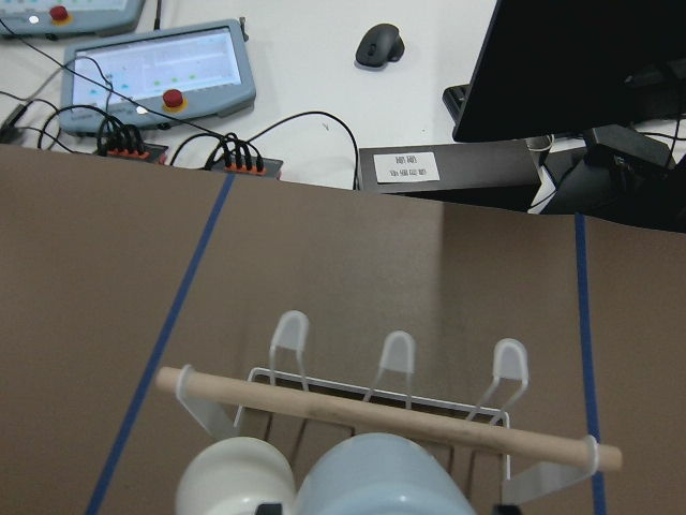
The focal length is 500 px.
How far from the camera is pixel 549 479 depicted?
0.285 meters

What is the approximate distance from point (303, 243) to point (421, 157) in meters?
0.202

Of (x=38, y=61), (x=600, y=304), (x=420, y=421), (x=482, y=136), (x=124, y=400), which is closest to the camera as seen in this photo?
(x=420, y=421)

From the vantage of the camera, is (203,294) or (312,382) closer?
(312,382)

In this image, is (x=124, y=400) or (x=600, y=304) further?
(x=600, y=304)

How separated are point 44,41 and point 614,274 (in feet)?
2.758

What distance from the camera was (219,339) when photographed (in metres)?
0.442

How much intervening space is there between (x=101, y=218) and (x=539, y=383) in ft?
1.470

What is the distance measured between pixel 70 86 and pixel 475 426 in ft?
2.289

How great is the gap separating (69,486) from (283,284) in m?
0.233

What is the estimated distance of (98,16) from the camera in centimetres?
76.5

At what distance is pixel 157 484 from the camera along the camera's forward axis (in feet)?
1.252

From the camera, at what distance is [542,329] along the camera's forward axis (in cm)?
46.5

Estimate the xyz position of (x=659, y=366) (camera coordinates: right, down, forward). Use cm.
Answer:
(28.9, 10.1, 45.3)

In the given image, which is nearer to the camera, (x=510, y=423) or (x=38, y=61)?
(x=510, y=423)

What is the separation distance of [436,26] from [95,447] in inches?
31.24

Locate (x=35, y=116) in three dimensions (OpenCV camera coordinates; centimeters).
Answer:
(-42.9, -19.4, 68.7)

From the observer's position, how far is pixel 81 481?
380 mm

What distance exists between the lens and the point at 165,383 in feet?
0.830

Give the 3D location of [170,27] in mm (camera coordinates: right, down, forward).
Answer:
(-275, -362, 784)

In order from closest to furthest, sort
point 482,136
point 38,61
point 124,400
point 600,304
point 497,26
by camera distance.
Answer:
point 124,400
point 497,26
point 600,304
point 482,136
point 38,61

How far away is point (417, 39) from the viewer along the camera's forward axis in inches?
32.53

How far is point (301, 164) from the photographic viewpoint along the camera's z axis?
676mm
